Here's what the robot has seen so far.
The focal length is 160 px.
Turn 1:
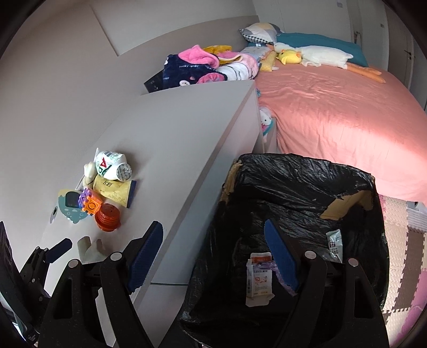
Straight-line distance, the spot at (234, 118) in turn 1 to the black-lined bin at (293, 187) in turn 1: twenty-one centimetres.
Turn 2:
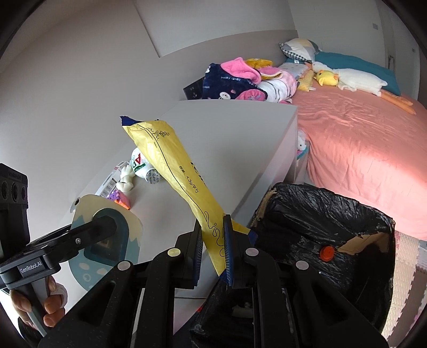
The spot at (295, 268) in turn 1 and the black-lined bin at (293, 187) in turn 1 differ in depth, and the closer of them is the spot at (295, 268) in turn 1.
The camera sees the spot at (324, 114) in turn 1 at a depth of sixty-two centimetres.
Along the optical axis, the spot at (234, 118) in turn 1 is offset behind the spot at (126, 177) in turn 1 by four centimetres.
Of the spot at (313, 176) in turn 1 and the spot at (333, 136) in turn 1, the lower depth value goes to the spot at (313, 176) in turn 1.
